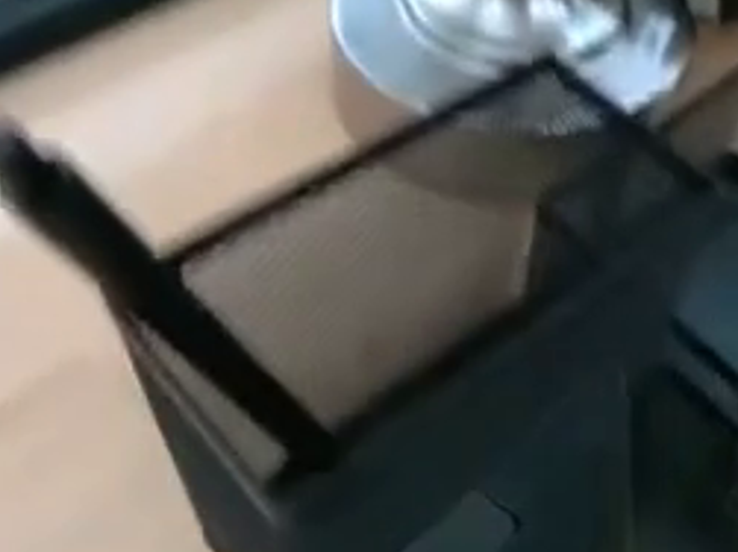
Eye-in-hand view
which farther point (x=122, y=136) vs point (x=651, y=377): point (x=122, y=136)
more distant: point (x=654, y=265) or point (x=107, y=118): point (x=107, y=118)
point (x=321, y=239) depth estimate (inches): 7.5
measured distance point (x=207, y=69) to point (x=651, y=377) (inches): 8.0
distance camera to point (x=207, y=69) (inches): 14.0
